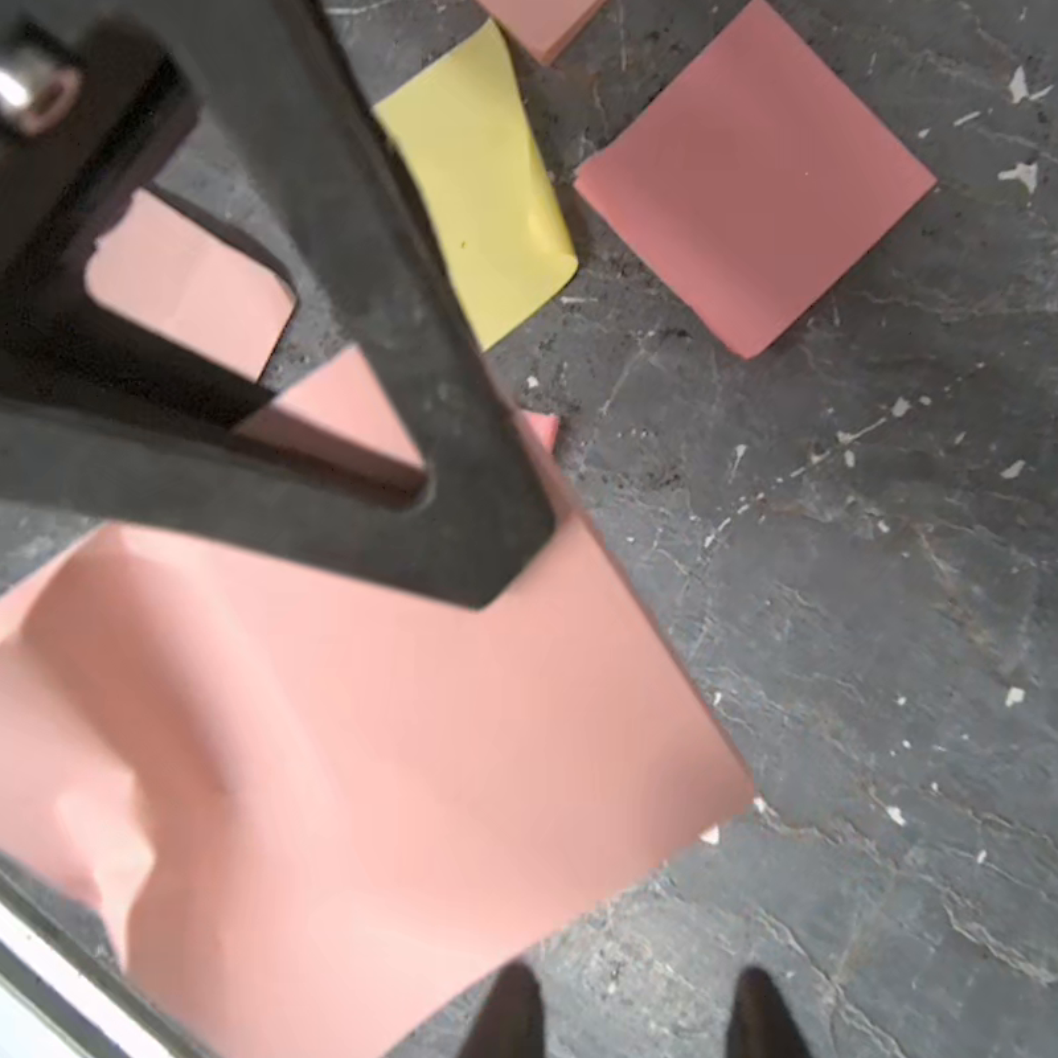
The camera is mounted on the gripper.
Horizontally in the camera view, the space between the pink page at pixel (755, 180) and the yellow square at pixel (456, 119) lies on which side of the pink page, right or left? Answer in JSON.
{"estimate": "left"}
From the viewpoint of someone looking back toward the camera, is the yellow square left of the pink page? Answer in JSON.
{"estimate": "no"}
